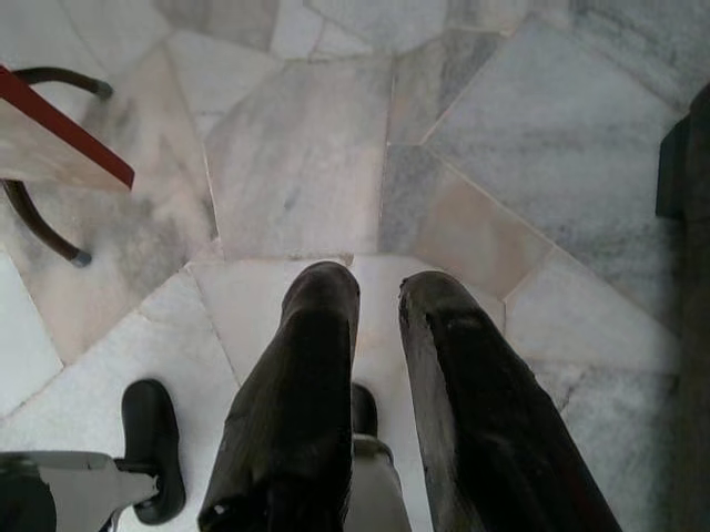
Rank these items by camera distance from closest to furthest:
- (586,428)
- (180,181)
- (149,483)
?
1. (149,483)
2. (586,428)
3. (180,181)

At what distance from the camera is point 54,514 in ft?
1.19

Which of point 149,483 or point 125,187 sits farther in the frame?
point 149,483

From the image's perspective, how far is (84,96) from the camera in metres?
0.71

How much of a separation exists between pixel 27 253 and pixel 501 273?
2.362 ft

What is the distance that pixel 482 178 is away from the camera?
668 mm

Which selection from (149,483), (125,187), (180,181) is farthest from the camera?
(180,181)

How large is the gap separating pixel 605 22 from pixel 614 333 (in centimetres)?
48.6

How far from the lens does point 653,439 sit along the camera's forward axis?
0.61 meters

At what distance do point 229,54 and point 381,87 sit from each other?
25.0 centimetres

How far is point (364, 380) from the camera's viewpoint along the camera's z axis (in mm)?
633

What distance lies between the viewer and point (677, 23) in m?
0.69

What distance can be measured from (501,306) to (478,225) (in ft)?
0.41

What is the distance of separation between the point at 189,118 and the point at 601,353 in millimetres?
715

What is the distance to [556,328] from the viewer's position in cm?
63.7

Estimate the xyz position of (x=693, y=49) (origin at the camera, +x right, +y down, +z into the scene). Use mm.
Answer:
(529, -327, 689)

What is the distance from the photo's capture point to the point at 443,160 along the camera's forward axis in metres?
0.67

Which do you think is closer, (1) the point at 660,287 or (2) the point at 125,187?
(2) the point at 125,187

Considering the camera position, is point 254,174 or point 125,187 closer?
point 125,187

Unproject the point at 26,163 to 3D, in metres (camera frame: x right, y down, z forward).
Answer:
(-0.271, -0.079, 0.364)

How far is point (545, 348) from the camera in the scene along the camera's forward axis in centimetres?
63.4

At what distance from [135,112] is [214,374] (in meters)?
0.43

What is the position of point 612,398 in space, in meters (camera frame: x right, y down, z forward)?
(0.367, 0.198, 0.623)
